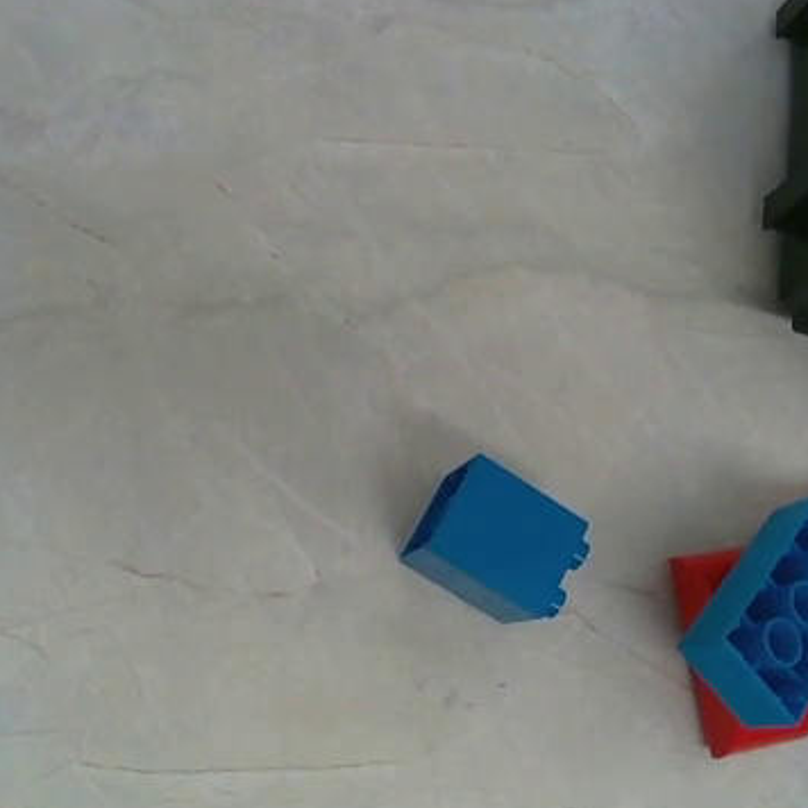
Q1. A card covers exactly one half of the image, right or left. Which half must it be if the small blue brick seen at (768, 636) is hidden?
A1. right

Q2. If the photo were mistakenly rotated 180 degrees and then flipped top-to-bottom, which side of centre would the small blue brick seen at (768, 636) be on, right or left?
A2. left

